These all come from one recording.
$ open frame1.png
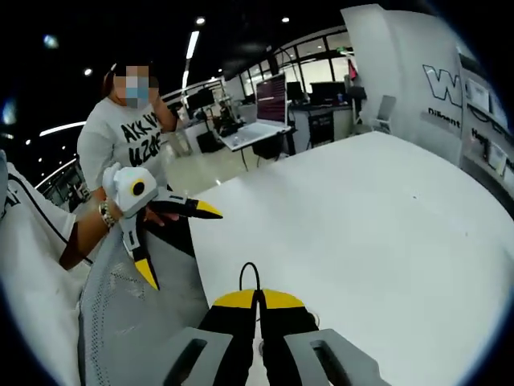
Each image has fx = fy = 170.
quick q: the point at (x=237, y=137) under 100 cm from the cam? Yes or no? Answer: yes
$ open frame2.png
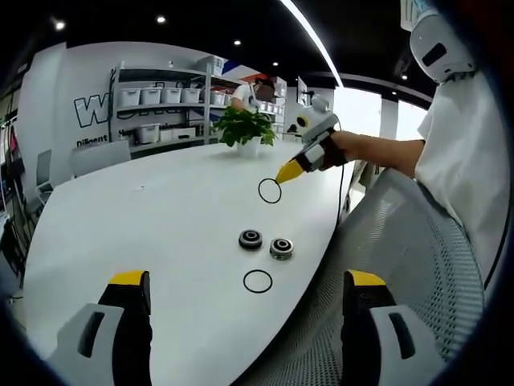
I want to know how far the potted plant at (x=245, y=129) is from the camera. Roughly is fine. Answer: ~90 cm
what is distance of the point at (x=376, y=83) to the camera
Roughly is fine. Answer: ~321 cm
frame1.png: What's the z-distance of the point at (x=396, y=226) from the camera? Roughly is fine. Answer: ~29 cm
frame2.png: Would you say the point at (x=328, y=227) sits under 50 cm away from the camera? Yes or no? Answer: yes
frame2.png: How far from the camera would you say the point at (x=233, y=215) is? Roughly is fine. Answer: ~40 cm
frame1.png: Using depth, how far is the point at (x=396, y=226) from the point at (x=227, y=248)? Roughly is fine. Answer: ~39 cm
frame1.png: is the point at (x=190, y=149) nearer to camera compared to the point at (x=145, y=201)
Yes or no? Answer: no
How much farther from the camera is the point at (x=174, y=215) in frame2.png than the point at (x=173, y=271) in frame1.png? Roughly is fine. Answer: 9 cm
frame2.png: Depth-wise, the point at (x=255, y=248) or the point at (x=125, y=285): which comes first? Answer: the point at (x=125, y=285)
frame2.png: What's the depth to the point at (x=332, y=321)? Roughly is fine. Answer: ~15 cm
